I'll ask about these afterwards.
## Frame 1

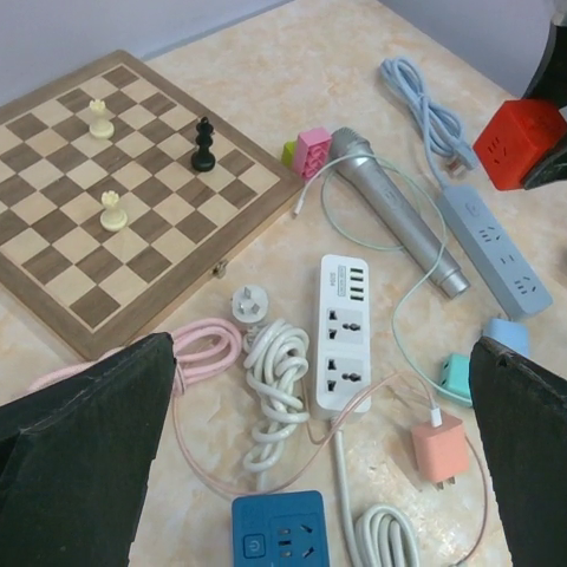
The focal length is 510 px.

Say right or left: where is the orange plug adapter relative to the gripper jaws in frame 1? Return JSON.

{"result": "right"}

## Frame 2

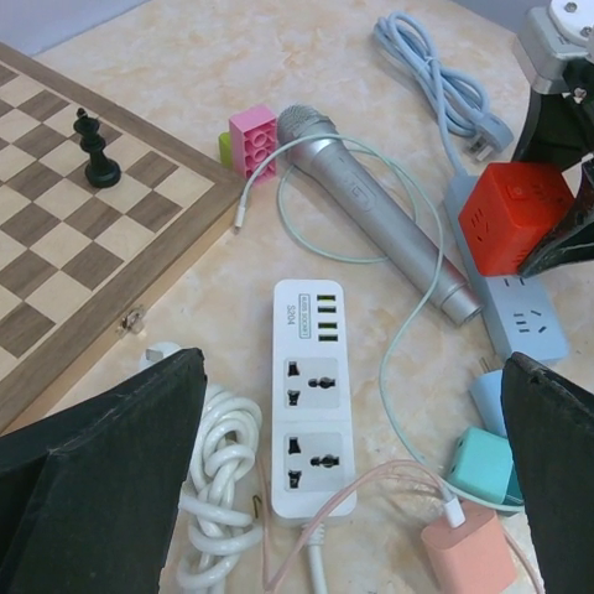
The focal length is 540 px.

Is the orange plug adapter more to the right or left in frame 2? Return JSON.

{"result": "right"}

